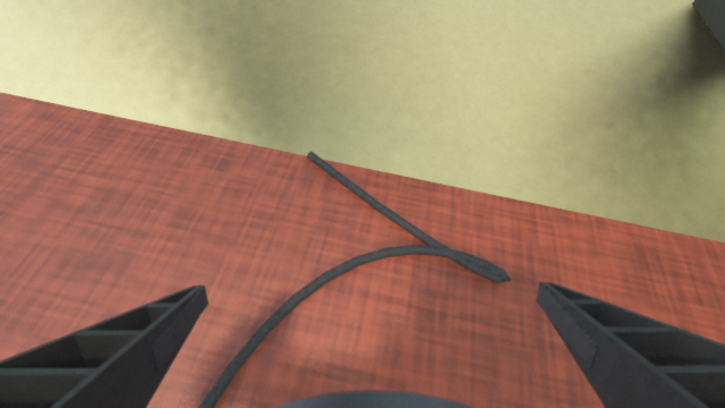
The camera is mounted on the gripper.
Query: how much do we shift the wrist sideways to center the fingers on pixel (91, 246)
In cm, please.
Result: 14.9 cm to the left, approximately.
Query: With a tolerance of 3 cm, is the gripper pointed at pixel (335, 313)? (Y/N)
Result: N.
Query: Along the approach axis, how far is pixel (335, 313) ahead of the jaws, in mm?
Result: Pixel (335, 313): 49 mm.
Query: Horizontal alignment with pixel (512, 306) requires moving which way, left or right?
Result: Right for pixel (512, 306).
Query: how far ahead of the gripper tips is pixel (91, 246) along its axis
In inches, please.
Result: Close to 2.6 in.
